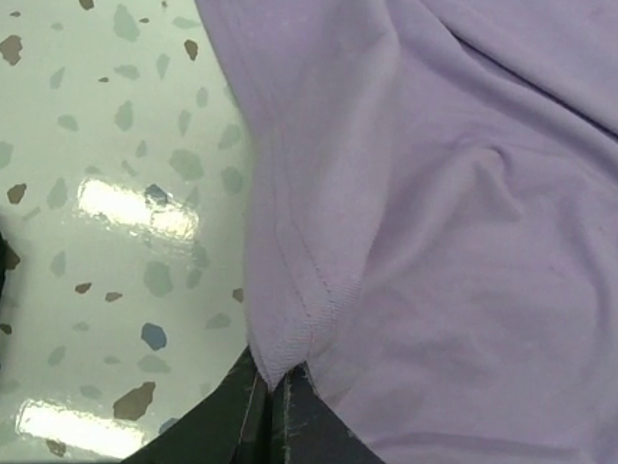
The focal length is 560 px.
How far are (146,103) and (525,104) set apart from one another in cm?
22.1

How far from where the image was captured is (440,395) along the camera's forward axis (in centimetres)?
30.8

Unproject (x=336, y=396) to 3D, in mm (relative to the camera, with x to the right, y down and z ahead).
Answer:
(15, 88, 294)

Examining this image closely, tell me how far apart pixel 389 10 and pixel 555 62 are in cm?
10.8

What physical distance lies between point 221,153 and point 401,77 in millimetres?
114

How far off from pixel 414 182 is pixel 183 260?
0.137m

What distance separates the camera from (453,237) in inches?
12.63

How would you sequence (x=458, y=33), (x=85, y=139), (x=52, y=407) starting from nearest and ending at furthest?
1. (x=52, y=407)
2. (x=85, y=139)
3. (x=458, y=33)

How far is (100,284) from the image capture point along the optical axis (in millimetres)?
303

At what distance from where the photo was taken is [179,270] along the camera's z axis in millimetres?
310

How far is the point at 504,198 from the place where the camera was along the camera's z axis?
0.325 m

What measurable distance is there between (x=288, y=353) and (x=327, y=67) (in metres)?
0.220

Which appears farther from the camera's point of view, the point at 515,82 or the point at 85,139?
the point at 515,82

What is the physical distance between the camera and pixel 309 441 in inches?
3.24

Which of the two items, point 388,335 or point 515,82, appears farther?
point 515,82

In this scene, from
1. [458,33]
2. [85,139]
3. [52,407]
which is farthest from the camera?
[458,33]

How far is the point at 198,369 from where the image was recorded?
303 millimetres

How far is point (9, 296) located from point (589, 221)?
331 millimetres

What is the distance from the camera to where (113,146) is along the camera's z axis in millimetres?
315

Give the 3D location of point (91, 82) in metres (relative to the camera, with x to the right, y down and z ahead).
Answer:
(-0.122, -0.083, 0.318)

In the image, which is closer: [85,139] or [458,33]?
[85,139]

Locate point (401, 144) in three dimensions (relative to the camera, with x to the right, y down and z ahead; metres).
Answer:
(0.053, -0.050, 0.330)

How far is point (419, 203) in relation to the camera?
31.6 centimetres
